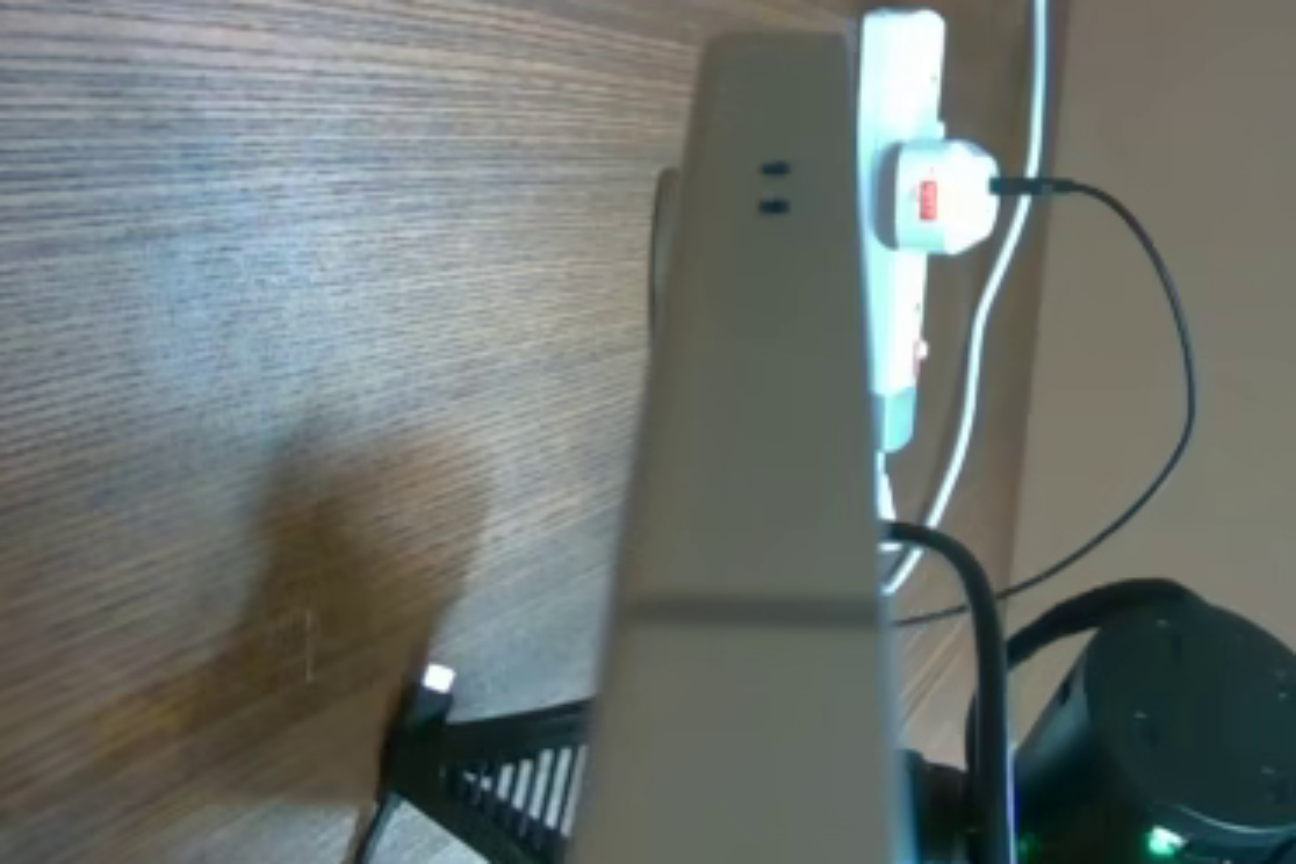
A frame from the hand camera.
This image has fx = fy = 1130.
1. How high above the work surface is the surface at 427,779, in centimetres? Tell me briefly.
Its height is 2 centimeters.
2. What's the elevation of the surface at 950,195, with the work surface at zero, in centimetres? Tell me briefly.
It's 5 centimeters up.
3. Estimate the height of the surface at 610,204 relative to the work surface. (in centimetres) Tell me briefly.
It's 0 centimeters up.
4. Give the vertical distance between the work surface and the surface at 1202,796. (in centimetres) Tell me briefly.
Its height is 20 centimeters.
